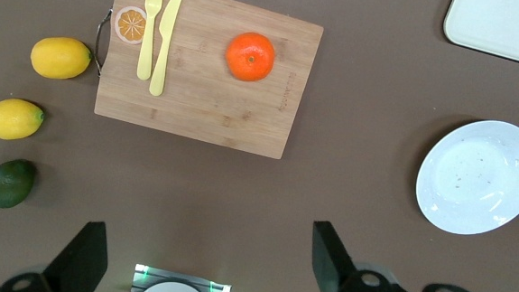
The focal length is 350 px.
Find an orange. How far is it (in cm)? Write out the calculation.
Position in the image: (251, 51)
Endpoints: (250, 32), (250, 80)
Span in pixels = 80 − 32 = 48 px
True span ≈ 7.3 cm
Depth = focal length × true span ÷ span in pixels = 350 × 7.3 ÷ 48 = 53.2 cm
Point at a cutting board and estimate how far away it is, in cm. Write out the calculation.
Position in the image: (207, 106)
Endpoints: (109, 41), (302, 91)
Span in pixels = √((302 − 109)² + (91 − 41)²) = 199 px
True span ≈ 32.5 cm
Depth = focal length × true span ÷ span in pixels = 350 × 32.5 ÷ 199 = 57.2 cm
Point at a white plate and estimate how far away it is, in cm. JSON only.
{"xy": [468, 180], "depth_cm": 64.5}
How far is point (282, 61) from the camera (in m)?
0.573
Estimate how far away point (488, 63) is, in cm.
59.5
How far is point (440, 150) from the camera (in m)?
0.617
